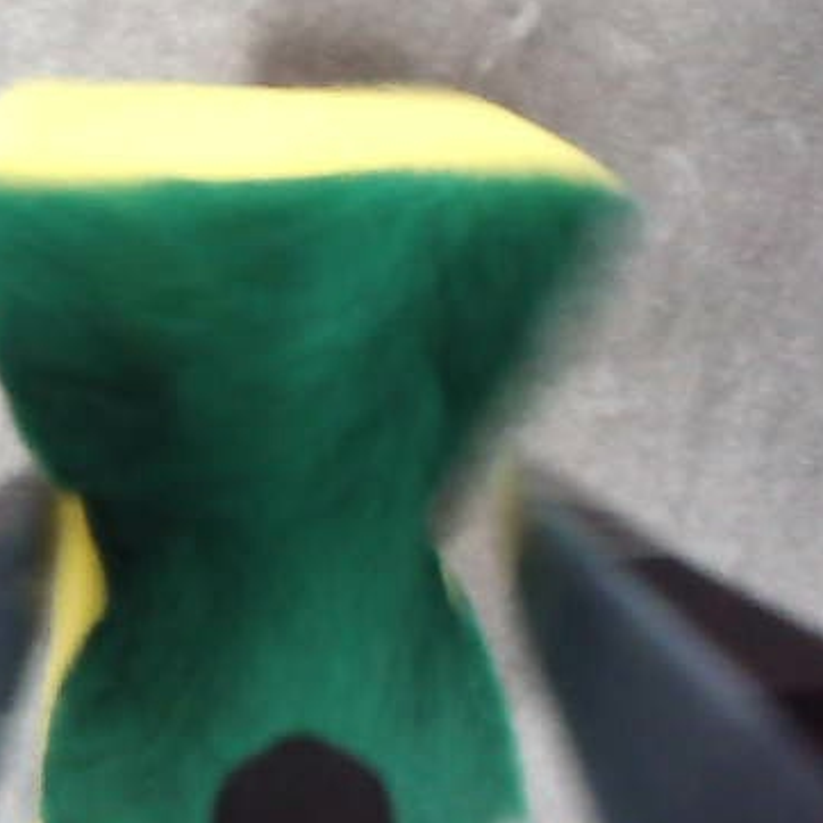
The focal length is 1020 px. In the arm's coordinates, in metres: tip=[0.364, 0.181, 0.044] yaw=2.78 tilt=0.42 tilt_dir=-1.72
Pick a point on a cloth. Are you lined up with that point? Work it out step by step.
Cloth: at (269, 464)
Spot straight below the gripper: (285, 477)
Gap right in the picture ≈ -0.001 m
Gap up in the picture ≈ 0.003 m
Picture right, in the arm's axes = (cos(yaw), sin(yaw)) = (cos(2.78), sin(2.78)) = (-0.935, 0.354)
Picture up, in the arm's axes = (-sin(yaw), cos(yaw)) = (-0.354, -0.935)
Move = gap right × picture right + gap up × picture up = -0.001 × (-0.935, 0.354) + 0.003 × (-0.354, -0.935) = (0.000, -0.003) m
New position = tip + move = (0.364, 0.181) + (0.000, -0.003) = (0.364, 0.178) m
Distance to move = √(0.000² + (-0.003)²) = 0.003 m
Lined up (within 0.02 m)? 0.003 < 0.02, so yes
